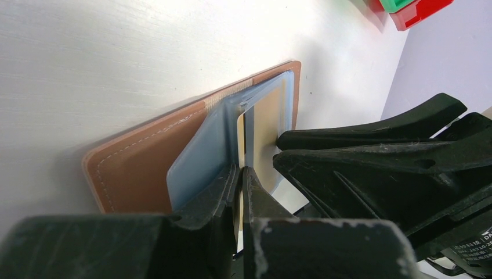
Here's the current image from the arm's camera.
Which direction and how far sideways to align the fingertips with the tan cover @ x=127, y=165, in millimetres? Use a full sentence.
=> With respect to the gripper tips, the lateral displacement of the tan cover @ x=127, y=165 is 44mm left.
